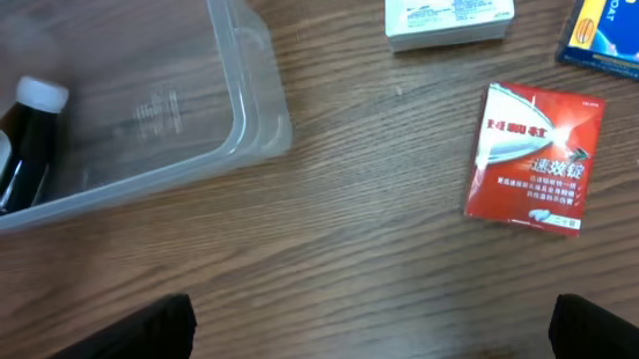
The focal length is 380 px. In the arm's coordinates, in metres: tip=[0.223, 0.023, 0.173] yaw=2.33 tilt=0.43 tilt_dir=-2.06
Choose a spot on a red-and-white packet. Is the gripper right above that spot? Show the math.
Red-and-white packet: at (541, 124)
Where the gripper would land: (403, 220)
Gap right in the image ≈ 0.087 m
Gap up in the image ≈ 0.067 m
Image right, in the arm's axes = (cos(yaw), sin(yaw)) = (cos(2.33), sin(2.33)) = (-0.688, 0.725)
Image up, in the arm's axes = (-sin(yaw), cos(yaw)) = (-0.725, -0.688)
Move = gap right × image right + gap up × image up = 0.087 × (-0.688, 0.725) + 0.067 × (-0.725, -0.688) = (-0.108, 0.017) m
Target = tip + move = (0.223, 0.023) + (-0.108, 0.017) = (0.115, 0.040) m
Distance to move = √((-0.108)² + 0.017²) = 0.109 m
Lined up (within 0.02 m)? 0.109 ≥ 0.02, so no
